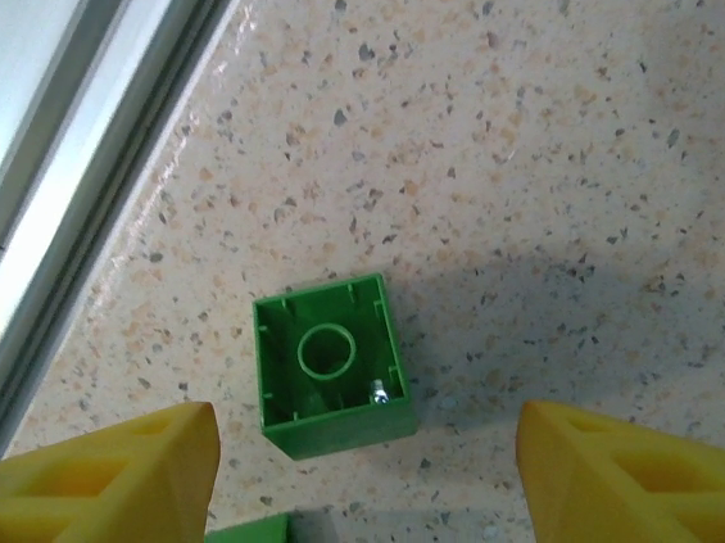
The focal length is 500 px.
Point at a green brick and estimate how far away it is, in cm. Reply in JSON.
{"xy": [330, 363], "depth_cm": 12.3}
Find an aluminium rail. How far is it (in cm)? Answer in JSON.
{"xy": [63, 81], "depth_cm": 11.9}
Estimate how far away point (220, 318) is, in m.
0.130
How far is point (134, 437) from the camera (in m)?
0.075
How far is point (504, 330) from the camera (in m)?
0.133
